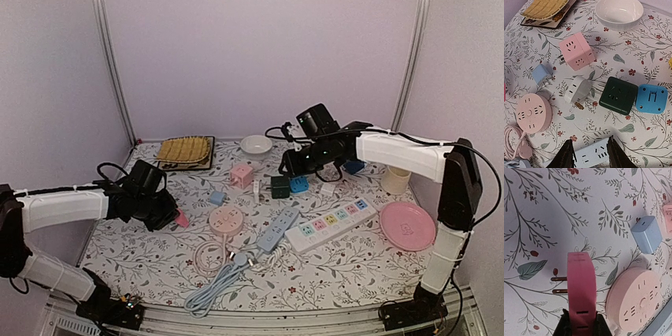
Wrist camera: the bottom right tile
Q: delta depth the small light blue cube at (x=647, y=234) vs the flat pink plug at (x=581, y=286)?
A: 4.4 inches
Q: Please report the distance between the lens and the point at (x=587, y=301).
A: 3.3 inches
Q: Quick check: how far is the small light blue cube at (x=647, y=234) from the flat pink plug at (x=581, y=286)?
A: 5.8 inches
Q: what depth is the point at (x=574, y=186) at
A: 6.2 inches
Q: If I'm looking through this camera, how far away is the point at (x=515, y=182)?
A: 4.8 inches
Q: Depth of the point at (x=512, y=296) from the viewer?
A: 5.3 inches
